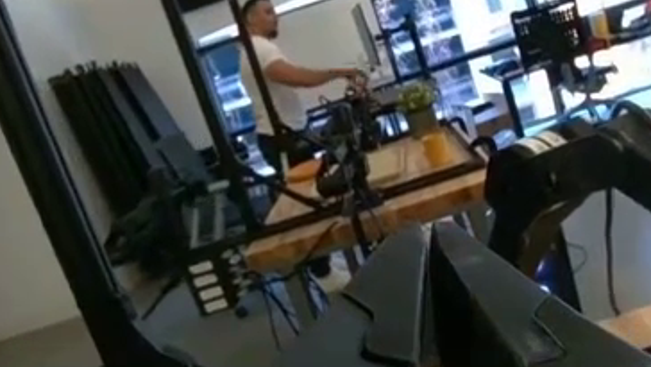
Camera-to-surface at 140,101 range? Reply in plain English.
I'd estimate 4.47m.
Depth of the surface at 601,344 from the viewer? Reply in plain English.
It's 0.06m away.
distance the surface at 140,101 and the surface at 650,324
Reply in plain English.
Approximately 4.25m.
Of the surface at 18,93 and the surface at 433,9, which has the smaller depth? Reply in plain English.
Pretty sure it's the surface at 18,93.
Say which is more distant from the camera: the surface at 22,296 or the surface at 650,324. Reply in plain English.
The surface at 22,296, by depth.
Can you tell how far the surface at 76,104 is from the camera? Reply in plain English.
It's 4.38m away.
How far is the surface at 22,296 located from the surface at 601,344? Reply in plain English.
It comes to 5.05m.
